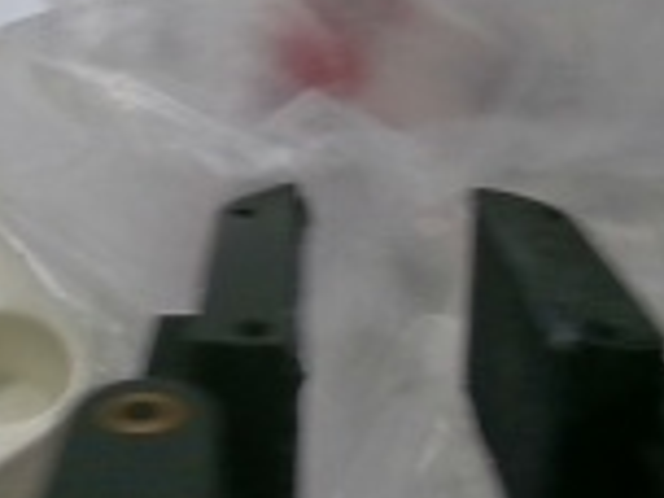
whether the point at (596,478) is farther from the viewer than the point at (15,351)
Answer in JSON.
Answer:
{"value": false}
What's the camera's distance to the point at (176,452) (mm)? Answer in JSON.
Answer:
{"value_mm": 68}
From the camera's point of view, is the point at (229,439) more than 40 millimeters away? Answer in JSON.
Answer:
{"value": true}
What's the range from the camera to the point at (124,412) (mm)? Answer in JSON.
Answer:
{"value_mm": 74}
